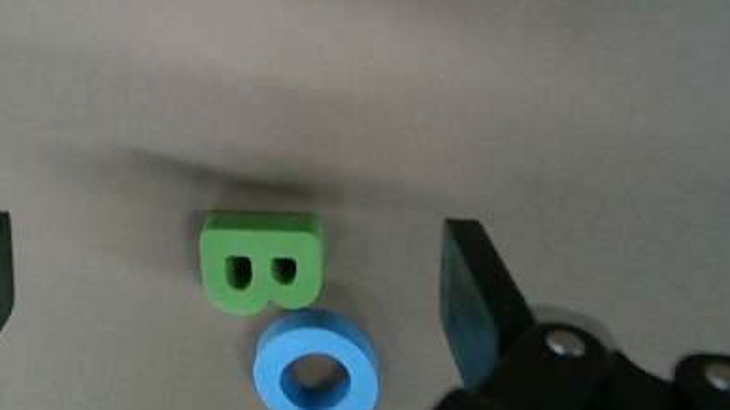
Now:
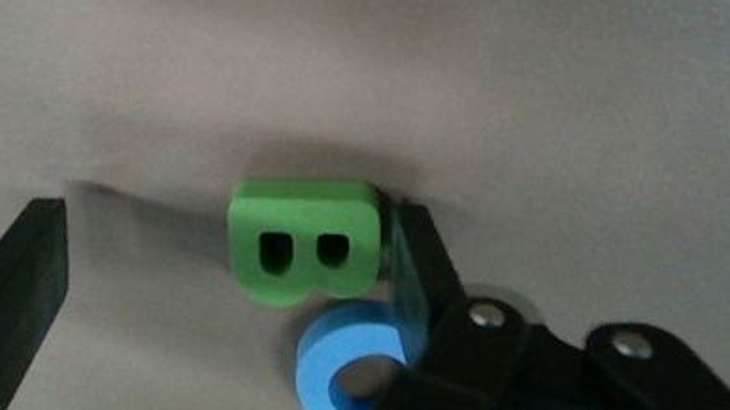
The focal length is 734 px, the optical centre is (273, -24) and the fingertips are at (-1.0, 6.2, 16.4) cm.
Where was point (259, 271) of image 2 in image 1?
[225, 286]
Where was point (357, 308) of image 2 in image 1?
[304, 316]
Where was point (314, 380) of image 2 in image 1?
[268, 372]
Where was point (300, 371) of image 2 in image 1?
[258, 364]
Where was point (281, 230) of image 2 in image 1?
[242, 254]
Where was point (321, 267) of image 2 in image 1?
[275, 284]
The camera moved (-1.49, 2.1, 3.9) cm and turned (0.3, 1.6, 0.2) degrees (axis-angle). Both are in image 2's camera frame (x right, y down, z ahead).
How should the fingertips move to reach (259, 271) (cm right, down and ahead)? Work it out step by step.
In image 1: (225, 286)
Lens distortion: small
Corrected for the turn = (225, 286) rotated by (-0.3, -1.6, -0.2) degrees = (205, 291)
Disparity in x = 205 − 259 = -54 px
Pixels from centre = 205 − 273 = -68 px
Depth = (focal length × move right − pixels from centre × move ahead) ÷ disparity = (734 × (-1.49) − (-68) × 3.9) ÷ (-54) = (-1093.66 − (-265.2)) ÷ (-54) = -828.46 ÷ (-54) = 15.3 cm
Right of the camera = (x − centre x) × depth ÷ focal length = (259 − 273) × 15.3 ÷ 734 = -0.3 cm
Down from the camera = (y − centre y) × depth ÷ focal length = (271 − (-24)) × 15.3 ÷ 734 = 6.1 cm
Offset = (right, down, depth) − fingertips = (-0.3, 6.1, 15.3) − (-1.0, 6.2, 16.4) = (0.7, -0.1, -1.1) cm
Between the fingers? yes
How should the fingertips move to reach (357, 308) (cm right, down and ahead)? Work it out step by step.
In image 1: (304, 316)
Lens distortion: small
Corrected for the turn = (304, 316) rotated by (-0.3, -1.6, -0.2) degrees = (285, 320)
Disparity in x = 285 − 357 = -72 px
Pixels from centre = 285 − 273 = 12 px
Depth = (focal length × move right − pixels from centre × move ahead) ÷ disparity = (734 × (-1.49) − 12 × 3.9) ÷ (-72) = (-1093.66 − 46.8) ÷ (-72) = -1140.46 ÷ (-72) = 15.8 cm
Right of the camera = (x − centre x) × depth ÷ focal length = (357 − 273) × 15.8 ÷ 734 = 1.8 cm
Down from the camera = (y − centre y) × depth ÷ focal length = (308 − (-24)) × 15.8 ÷ 734 = 7.1 cm
Offset = (right, down, depth) − fingertips = (1.8, 7.1, 15.8) − (-1.0, 6.2, 16.4) = (2.8, 0.9, -0.6) cm
Between the fingers? maybe
